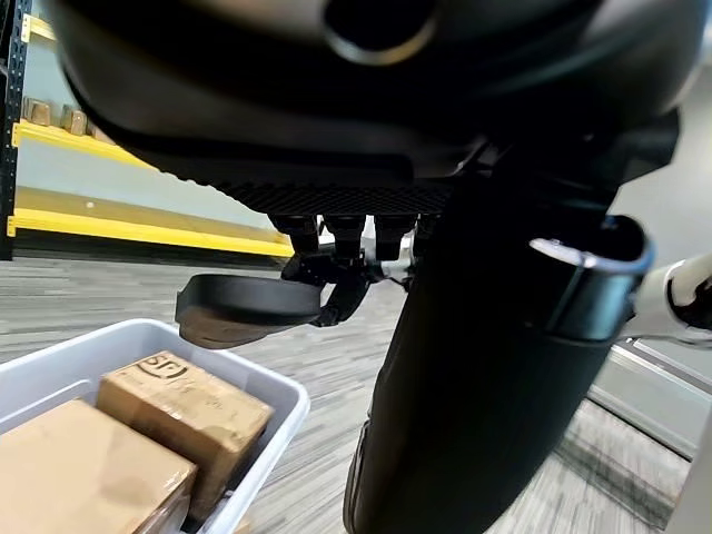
the spot at pixel <473, 485> camera depth:
8.6 centimeters
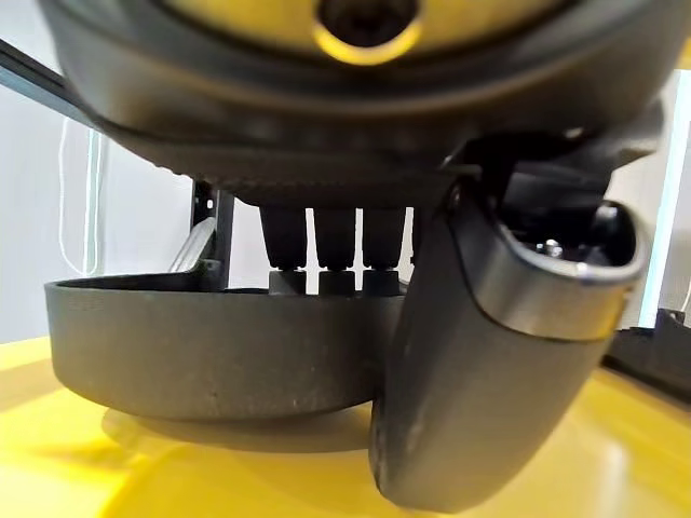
the spot at pixel <438, 367> camera depth:
6.6 centimeters
